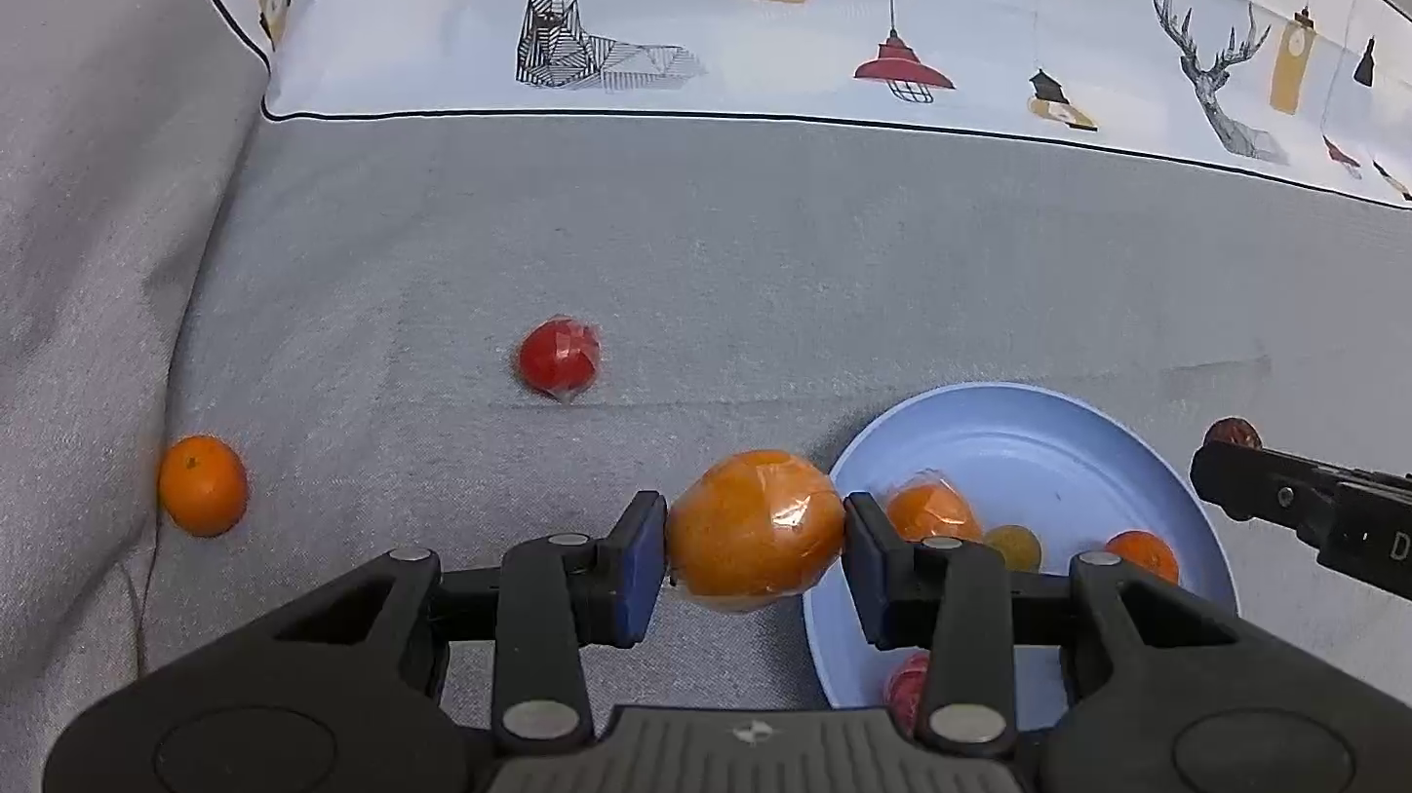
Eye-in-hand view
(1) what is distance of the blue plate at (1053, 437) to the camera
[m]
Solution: 0.316 m.
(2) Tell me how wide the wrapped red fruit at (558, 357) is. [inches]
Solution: 1.3 in.
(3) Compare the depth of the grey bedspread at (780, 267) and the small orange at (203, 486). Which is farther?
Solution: The grey bedspread.
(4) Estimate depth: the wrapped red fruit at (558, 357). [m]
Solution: 0.282 m.
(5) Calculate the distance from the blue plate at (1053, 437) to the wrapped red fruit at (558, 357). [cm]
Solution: 22.2 cm.
